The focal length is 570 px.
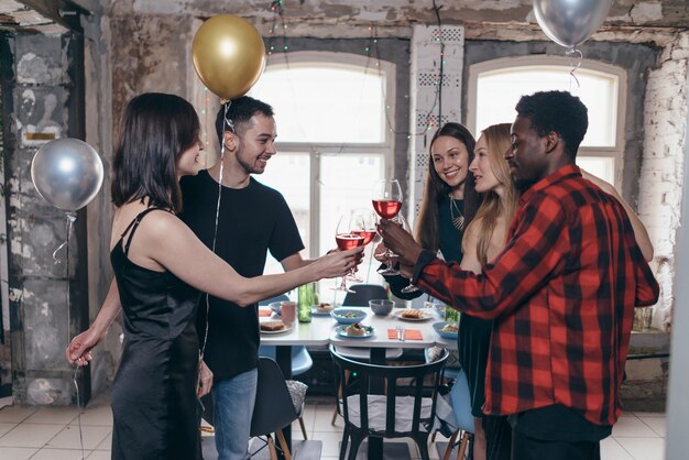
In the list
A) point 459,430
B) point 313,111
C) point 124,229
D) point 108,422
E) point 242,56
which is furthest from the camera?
point 313,111

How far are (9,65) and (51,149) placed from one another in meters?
1.98

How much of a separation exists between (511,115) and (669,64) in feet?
3.81

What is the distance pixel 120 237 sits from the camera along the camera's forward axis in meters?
1.62

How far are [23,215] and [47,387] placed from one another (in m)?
1.20

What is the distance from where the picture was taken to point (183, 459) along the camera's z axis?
1.67 metres

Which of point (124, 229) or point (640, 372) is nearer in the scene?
point (124, 229)

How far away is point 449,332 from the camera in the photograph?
309 cm

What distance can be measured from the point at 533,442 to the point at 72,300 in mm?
3366

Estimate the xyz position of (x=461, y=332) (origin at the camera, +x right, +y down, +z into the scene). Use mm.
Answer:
(477, 419, 2326)

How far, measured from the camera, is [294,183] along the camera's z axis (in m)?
4.57

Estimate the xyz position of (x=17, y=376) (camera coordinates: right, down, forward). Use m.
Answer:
(-2.26, 1.02, 3.95)

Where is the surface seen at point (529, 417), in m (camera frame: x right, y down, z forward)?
(0.49, 0.49, 1.51)

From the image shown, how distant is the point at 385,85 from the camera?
444 cm

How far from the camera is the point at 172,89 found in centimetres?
402

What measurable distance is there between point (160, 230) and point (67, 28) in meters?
2.78

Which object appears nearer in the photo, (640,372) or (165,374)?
(165,374)

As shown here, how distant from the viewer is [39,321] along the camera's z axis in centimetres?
392

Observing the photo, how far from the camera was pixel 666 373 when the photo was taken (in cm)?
432

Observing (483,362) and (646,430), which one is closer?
(483,362)

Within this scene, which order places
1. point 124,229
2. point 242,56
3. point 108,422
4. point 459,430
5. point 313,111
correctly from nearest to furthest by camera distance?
point 124,229
point 242,56
point 459,430
point 108,422
point 313,111

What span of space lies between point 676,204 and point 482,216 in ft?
8.91

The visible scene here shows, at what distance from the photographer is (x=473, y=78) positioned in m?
4.37
